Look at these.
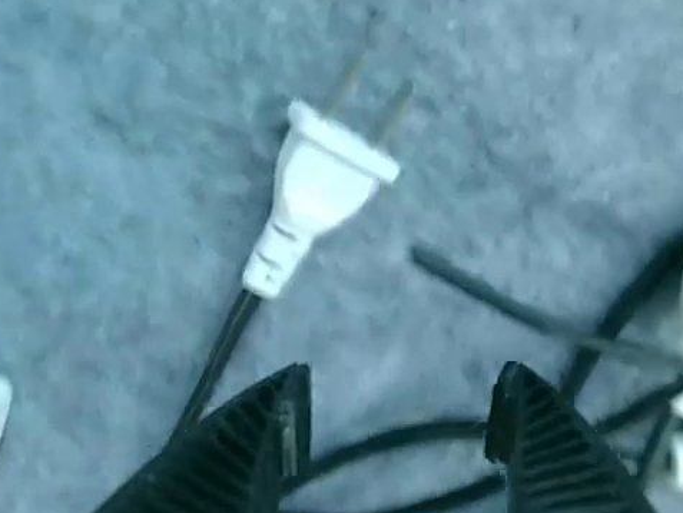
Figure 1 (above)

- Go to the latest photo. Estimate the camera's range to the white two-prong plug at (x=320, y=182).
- Roughly 13.8 cm.
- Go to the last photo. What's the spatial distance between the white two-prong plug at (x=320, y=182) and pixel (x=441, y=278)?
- Roughly 3.5 cm.
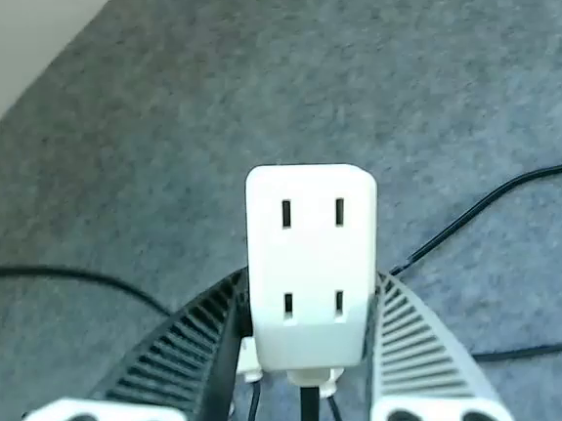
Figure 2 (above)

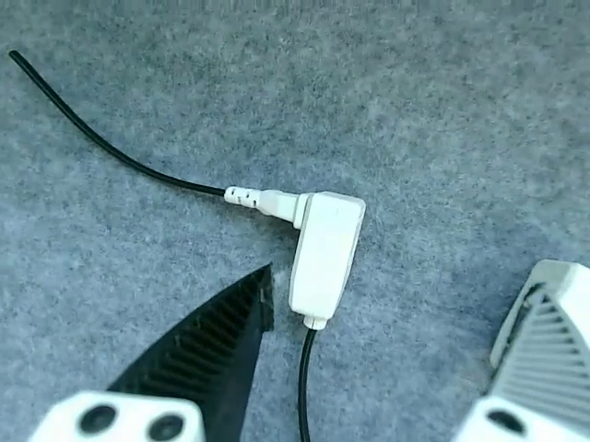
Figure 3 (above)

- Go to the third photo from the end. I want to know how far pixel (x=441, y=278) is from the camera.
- Roughly 14.6 cm.
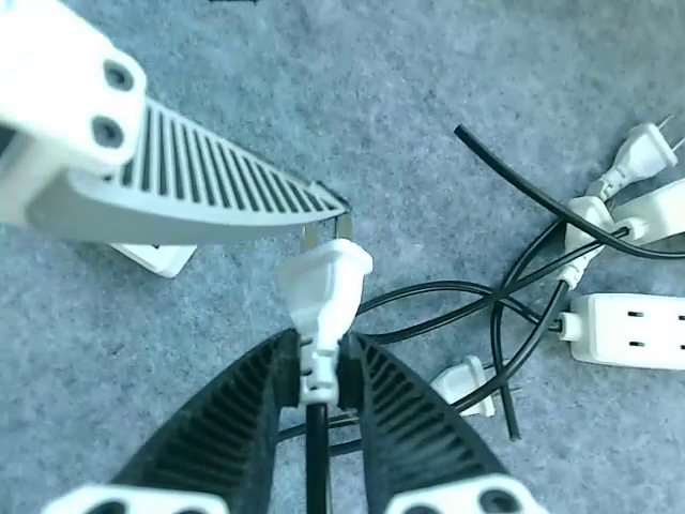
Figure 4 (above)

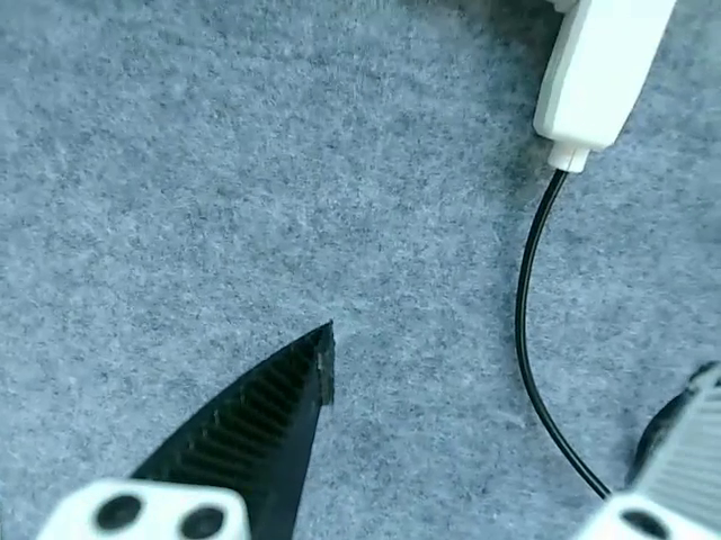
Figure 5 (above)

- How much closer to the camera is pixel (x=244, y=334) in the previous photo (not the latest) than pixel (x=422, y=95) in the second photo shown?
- 5.1 cm.
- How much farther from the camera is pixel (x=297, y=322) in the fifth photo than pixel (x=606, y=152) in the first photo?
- 4.6 cm.
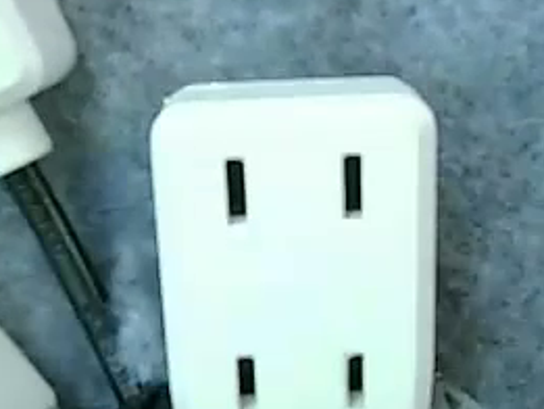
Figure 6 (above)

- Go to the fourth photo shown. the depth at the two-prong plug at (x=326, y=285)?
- Roughly 12.2 cm.
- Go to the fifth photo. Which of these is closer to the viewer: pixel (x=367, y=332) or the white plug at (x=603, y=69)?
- The white plug at (x=603, y=69).
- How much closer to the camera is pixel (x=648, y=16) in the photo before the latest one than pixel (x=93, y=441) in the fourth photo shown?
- 6.5 cm.
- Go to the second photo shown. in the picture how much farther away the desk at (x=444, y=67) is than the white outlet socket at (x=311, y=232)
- Roughly 13.6 cm.
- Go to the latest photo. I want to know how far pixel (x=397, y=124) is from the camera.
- Roughly 10.2 cm.
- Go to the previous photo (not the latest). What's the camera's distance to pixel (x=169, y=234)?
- Roughly 18.1 cm.
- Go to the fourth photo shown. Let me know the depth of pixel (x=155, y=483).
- Roughly 7.7 cm.
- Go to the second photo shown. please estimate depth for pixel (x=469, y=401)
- Roughly 7.5 cm.
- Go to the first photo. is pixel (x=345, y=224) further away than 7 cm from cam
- Yes.
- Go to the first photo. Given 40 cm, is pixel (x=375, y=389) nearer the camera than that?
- Yes.
